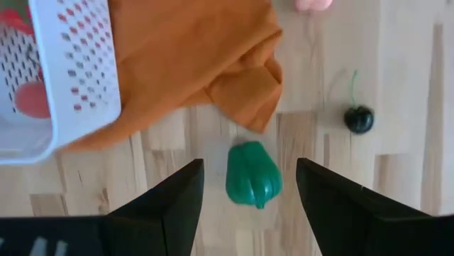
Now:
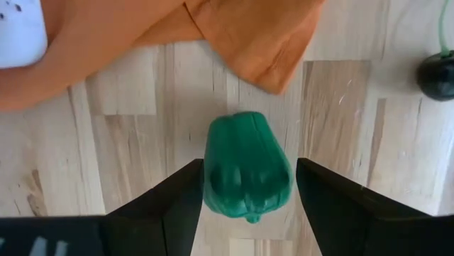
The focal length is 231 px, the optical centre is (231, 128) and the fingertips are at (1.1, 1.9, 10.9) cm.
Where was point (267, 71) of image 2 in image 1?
[254, 119]
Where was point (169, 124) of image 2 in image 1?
[194, 155]
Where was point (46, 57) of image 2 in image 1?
[121, 117]
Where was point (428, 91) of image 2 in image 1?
[353, 128]
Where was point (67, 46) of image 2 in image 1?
[133, 110]
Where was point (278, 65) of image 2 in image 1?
[260, 117]
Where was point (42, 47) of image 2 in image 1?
[119, 112]
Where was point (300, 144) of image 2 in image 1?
[278, 163]
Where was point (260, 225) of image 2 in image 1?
[256, 220]
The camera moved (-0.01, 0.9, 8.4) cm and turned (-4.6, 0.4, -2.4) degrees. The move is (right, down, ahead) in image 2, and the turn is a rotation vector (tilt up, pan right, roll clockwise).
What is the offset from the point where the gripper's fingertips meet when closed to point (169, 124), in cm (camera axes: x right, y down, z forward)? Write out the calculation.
Same point in image 1: (194, 155)
Lens distortion: small
Without the rotation = (194, 155) rotated by (4.6, -0.4, 2.4) degrees = (192, 135)
Disparity in x = 192 - 169 = 23 px
Pixels from centre = 192 - 231 = -39 px
Depth = (focal length * move right - pixels from centre * move ahead) / disparity = (231 * (-0.01) - (-39) * 8.4) / 23 = (-2.31 - (-327.6)) / 23 = 325.29 / 23 = 14.1 cm
Right of the camera = (x - centre x) * depth / focal length = (169 - 231) * 14.1 / 231 = -3.8 cm
Down from the camera = (y - centre y) * depth / focal length = (124 - 128) * 14.1 / 231 = -0.2 cm
From the fingertips = (right, down, depth) - fingertips = (-3.8, -0.2, 14.1) - (1.1, 1.9, 10.9) = (-4.9, -2.1, 3.2) cm
Would the fingertips close on that exact spot? no
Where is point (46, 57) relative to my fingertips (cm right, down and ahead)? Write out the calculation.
Same point in image 1: (121, 117)
Lens distortion: small
Without the rotation = (121, 117) rotated by (4.6, -0.4, 2.4) degrees = (119, 94)
Disparity in x = 119 - 46 = 73 px
Pixels from centre = 119 - 231 = -112 px
Depth = (focal length * move right - pixels from centre * move ahead) / disparity = (231 * (-0.01) - (-112) * 8.4) / 73 = (-2.31 - (-940.8)) / 73 = 938.49 / 73 = 12.9 cm
Right of the camera: about -10.5 cm
Down from the camera: about -4.0 cm
From the fingertips = (right, down, depth) - fingertips = (-10.5, -4.0, 12.9) - (1.1, 1.9, 10.9) = (-11.6, -5.9, 2.0) cm
Would the fingertips close on that exact spot? no
